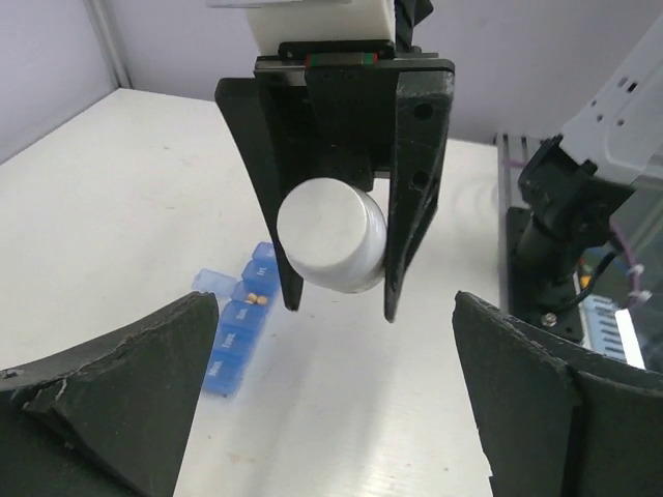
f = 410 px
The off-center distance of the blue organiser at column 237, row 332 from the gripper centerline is 0.087 m left.
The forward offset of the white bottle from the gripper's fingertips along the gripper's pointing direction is 0.031 m.
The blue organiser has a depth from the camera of 0.370 m.
